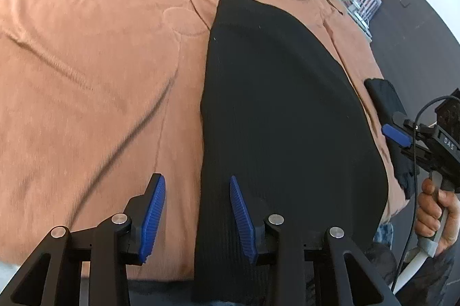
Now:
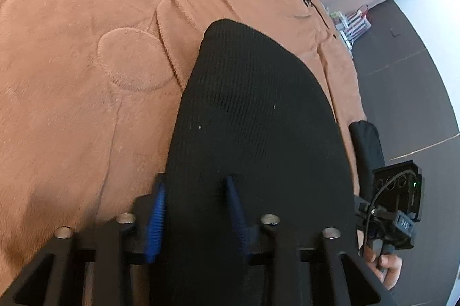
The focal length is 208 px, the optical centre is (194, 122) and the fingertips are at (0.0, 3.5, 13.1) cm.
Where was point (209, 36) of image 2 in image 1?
[220, 4]
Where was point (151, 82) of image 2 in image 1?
[196, 31]
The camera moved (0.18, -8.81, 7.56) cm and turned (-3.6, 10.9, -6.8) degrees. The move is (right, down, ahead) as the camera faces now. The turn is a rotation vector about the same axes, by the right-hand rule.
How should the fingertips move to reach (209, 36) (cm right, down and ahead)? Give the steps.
Same point in image 1: (220, 4)
Lens distortion: too large to triangulate
Estimated depth ≈ 14.0 cm
Right of the camera ≈ 1.1 cm
Down from the camera ≈ -6.2 cm
From the fingertips = (right, down, depth) - fingertips = (1.1, -6.2, 14.0) - (0.0, 3.5, 13.1) = (1.1, -9.7, 0.9) cm
Between the fingers? no
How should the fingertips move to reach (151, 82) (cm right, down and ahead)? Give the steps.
Same point in image 1: (196, 31)
Lens distortion: too large to triangulate
Estimated depth ≈ 12.5 cm
Right of the camera = (x - centre x) * depth / focal length = (151 - 194) * 12.5 / 208 = -2.6 cm
Down from the camera = (y - centre y) * depth / focal length = (82 - 122) * 12.5 / 208 = -2.4 cm
From the fingertips = (right, down, depth) - fingertips = (-2.6, -2.4, 12.5) - (0.0, 3.5, 13.1) = (-2.6, -5.9, -0.6) cm
Between the fingers? no
